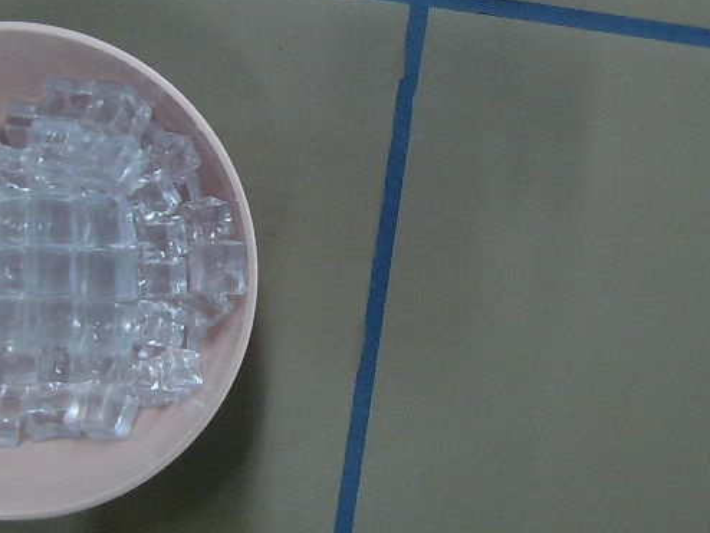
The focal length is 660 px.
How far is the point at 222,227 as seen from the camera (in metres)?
0.32

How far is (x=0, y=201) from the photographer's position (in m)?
0.30

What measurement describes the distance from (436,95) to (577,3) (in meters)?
0.09

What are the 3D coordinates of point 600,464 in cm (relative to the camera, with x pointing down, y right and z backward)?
(11.1, 13.7, -37.2)

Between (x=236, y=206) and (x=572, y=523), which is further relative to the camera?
(x=572, y=523)

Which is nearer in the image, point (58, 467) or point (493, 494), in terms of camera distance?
point (58, 467)

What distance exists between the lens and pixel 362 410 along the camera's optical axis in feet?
1.22

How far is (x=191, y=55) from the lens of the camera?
1.178 feet

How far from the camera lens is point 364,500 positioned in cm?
37.5

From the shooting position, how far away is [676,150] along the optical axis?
1.179 feet

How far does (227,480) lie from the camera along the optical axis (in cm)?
37.5

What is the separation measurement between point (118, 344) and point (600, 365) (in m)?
0.25

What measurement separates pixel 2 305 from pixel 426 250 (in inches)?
8.26

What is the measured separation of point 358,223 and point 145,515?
201 millimetres

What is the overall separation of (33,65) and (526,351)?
28.2cm

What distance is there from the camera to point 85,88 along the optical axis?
0.985 ft

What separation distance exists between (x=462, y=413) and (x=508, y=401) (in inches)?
1.04

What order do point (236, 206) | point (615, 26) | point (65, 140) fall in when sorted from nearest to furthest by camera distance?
point (236, 206) → point (65, 140) → point (615, 26)

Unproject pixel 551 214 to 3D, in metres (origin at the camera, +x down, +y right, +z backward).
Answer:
(-0.029, 0.108, -0.363)

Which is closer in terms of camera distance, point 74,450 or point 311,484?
point 74,450

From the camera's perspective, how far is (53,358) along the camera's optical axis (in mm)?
311

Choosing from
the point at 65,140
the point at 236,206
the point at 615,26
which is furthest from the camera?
the point at 615,26

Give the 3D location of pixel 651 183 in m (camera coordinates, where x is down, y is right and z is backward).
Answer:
(-0.046, 0.163, -0.361)
